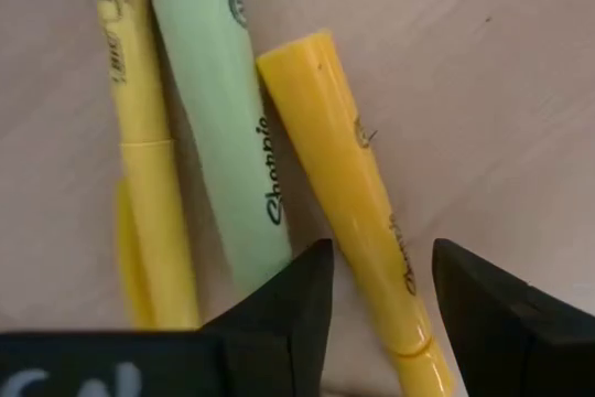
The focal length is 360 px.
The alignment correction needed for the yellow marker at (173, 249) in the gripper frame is 5.2 cm to the left and 1.3 cm up.
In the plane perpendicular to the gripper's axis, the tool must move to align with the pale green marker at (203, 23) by 3.8 cm to the left and 6.3 cm up.
